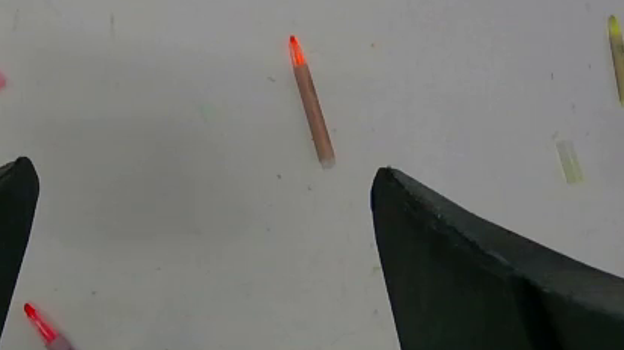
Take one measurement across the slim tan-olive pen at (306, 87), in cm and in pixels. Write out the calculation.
Real span ~ 10.7 cm
Edge pixels: (291, 36), (329, 167)
Span in pixels = sqrt((329 - 291)**2 + (167 - 36)**2) = 136 px
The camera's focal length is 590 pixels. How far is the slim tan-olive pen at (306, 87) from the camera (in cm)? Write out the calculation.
Distance = focal length * real span / span in pixels = 590 * 10.7 / 136 = 46.4 cm
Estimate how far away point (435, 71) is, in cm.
52.4
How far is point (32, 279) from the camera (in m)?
0.350
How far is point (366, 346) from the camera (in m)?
0.422
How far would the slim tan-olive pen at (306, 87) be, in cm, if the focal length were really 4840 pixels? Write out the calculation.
Distance = focal length * real span / span in pixels = 4840 * 10.7 / 136 = 380.8 cm
